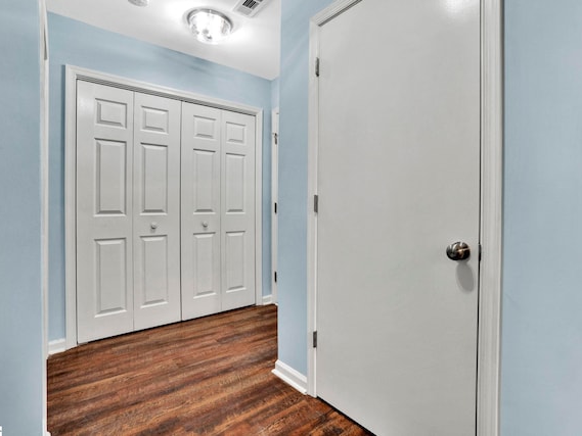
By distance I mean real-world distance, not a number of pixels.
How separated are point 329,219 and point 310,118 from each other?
0.57 meters

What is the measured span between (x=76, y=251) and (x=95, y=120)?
1018mm

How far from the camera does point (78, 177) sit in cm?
238

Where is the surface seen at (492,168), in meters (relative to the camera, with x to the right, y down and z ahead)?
(0.66, -0.16, 1.00)

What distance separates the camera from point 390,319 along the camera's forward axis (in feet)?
4.33

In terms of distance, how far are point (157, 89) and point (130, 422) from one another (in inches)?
94.9

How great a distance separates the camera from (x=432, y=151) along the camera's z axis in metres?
1.16

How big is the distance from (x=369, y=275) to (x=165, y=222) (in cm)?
201

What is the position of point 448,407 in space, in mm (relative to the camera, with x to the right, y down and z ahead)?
(580, 699, 1117)

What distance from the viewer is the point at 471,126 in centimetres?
105

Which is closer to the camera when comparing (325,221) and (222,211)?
(325,221)

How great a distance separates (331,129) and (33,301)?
1439 millimetres

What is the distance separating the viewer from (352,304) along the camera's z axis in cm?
149

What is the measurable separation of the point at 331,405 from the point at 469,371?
0.81 metres

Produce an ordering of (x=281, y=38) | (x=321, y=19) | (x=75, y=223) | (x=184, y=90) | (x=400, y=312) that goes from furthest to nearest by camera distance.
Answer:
(x=184, y=90)
(x=75, y=223)
(x=281, y=38)
(x=321, y=19)
(x=400, y=312)

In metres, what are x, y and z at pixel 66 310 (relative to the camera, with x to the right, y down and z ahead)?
(-1.66, 0.69, 2.34)

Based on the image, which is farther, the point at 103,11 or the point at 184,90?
the point at 184,90

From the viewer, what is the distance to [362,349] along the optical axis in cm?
144

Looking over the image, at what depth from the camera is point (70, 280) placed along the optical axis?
7.67 ft

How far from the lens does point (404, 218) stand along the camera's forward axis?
1.26 m

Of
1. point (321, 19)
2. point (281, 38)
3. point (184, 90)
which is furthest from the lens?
point (184, 90)

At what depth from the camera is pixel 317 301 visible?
1685 mm

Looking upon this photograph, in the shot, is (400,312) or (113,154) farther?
(113,154)
